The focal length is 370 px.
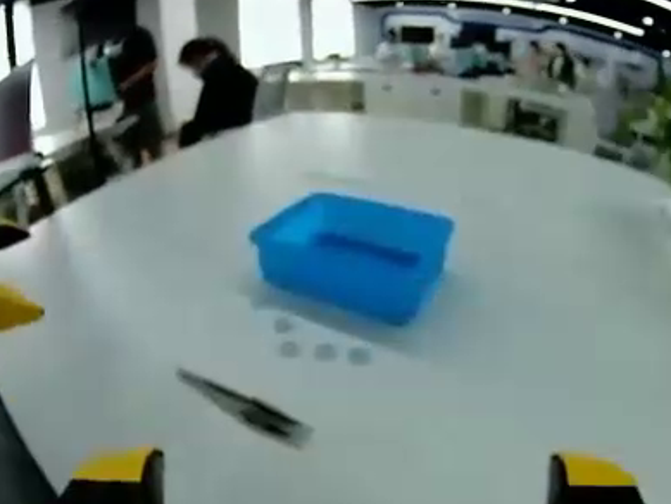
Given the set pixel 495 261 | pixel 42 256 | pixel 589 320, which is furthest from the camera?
pixel 42 256

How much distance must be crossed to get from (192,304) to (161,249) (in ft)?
0.468

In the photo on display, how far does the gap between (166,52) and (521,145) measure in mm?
4009

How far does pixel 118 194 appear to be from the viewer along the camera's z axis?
2.159 ft

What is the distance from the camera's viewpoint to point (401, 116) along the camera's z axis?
8.633 feet

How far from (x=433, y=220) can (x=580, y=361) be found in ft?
0.658

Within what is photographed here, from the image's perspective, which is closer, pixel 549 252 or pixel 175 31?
pixel 549 252

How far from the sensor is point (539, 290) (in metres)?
0.338

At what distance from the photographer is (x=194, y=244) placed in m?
0.450

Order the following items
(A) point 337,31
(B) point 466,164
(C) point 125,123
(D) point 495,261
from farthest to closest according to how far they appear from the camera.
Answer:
1. (A) point 337,31
2. (C) point 125,123
3. (B) point 466,164
4. (D) point 495,261

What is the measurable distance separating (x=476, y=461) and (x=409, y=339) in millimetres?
121

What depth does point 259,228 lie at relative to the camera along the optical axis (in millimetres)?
357

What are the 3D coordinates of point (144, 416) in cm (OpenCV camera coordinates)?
(-14.7, 12.2, 23.0)

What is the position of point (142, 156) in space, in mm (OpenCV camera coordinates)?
(-1391, -703, 2309)

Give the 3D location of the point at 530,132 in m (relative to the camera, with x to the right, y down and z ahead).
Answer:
(2.321, -1.486, 3.792)

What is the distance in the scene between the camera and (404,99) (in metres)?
2.546

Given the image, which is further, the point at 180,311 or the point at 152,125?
the point at 152,125

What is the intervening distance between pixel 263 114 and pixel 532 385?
6.165ft

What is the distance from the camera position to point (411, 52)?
179.34 inches

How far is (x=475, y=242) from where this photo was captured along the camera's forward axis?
42.5 cm

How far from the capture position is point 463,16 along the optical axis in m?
4.398

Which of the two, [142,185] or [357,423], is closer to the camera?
[357,423]

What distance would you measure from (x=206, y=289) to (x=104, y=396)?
6.21 inches
